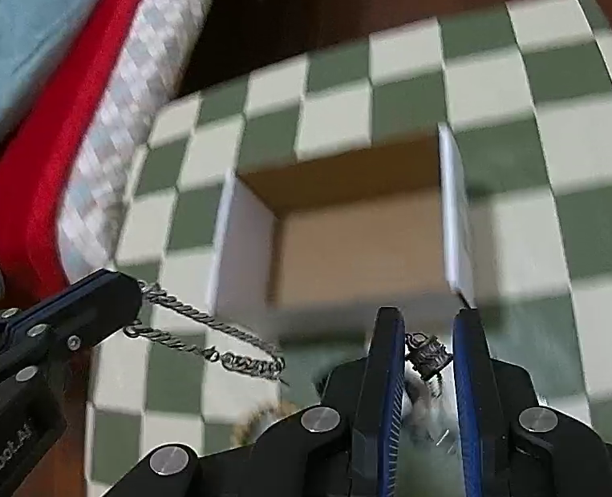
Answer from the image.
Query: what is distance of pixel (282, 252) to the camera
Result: That's 16.7 in.
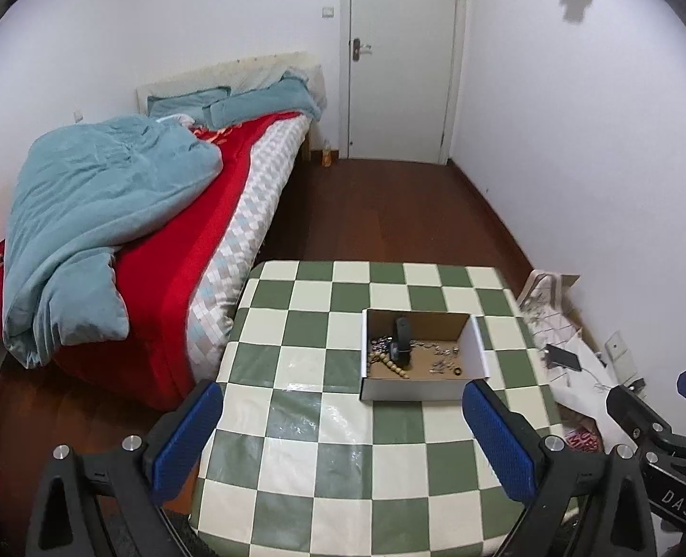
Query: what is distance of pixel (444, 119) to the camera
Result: That's 79.6 in.
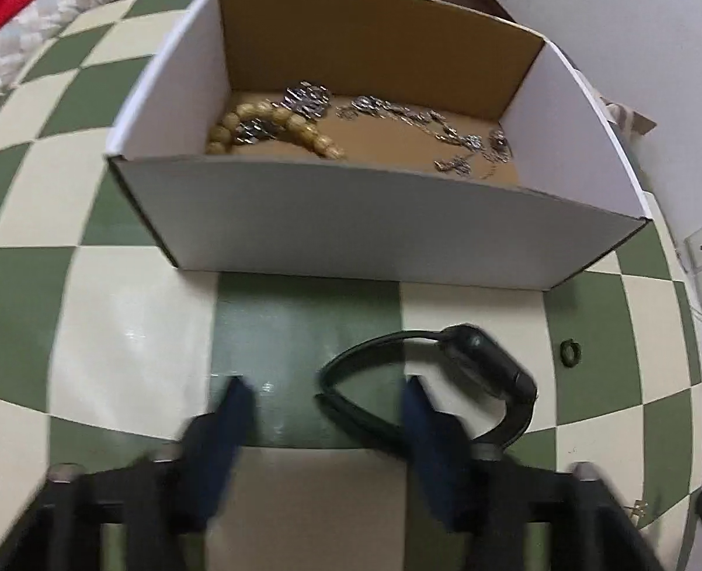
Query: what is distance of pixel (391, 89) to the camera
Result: That's 7.1 in.
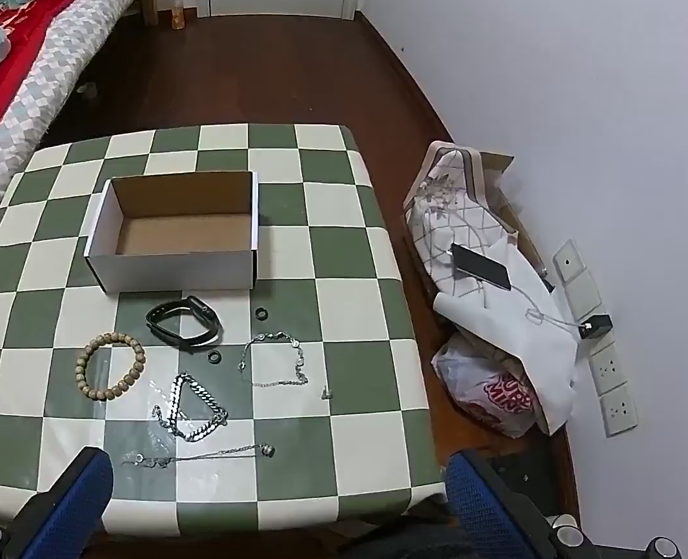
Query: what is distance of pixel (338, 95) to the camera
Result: That's 59.5 in.
